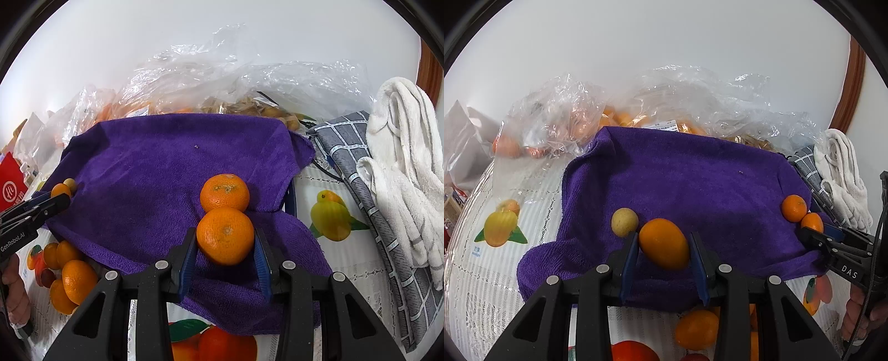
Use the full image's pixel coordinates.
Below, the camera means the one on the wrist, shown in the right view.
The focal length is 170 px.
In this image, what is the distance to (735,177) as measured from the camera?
0.795 ft

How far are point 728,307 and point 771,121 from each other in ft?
1.04

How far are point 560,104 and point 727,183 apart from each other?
10.67 inches

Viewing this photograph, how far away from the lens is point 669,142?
239 millimetres

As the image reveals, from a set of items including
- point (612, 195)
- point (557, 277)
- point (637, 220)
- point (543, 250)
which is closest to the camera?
point (557, 277)

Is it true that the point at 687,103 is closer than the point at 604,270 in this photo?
No

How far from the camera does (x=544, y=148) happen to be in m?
0.20

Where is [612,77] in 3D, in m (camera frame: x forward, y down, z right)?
(0.265, -0.221, -0.098)

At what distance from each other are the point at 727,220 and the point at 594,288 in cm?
15.6

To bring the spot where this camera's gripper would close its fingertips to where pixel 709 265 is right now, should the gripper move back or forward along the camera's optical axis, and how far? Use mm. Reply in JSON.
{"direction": "back", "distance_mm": 51}

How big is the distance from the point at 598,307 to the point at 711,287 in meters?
0.05

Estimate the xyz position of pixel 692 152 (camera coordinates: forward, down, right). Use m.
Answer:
(0.249, -0.060, 0.044)

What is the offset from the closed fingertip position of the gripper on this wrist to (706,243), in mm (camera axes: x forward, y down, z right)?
(26, 14, 41)

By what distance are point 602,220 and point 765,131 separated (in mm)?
299

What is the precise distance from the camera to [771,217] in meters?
0.19

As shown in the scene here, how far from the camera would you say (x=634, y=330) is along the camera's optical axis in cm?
9.5

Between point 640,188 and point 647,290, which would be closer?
point 647,290

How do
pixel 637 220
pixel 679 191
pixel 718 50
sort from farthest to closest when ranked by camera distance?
pixel 718 50 → pixel 679 191 → pixel 637 220

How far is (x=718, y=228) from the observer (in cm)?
17.0

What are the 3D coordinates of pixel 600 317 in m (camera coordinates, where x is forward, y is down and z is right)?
(0.047, 0.046, -0.023)

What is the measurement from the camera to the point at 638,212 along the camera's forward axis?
16.9 cm

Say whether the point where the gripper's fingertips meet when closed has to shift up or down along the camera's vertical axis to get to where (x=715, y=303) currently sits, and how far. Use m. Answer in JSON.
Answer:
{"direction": "down", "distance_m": 0.017}

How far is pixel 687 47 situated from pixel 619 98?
17.1 centimetres

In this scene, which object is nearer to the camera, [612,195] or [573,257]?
[573,257]

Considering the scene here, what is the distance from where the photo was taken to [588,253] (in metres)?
0.12

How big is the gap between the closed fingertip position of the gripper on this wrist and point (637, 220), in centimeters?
2.8

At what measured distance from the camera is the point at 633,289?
9.1cm
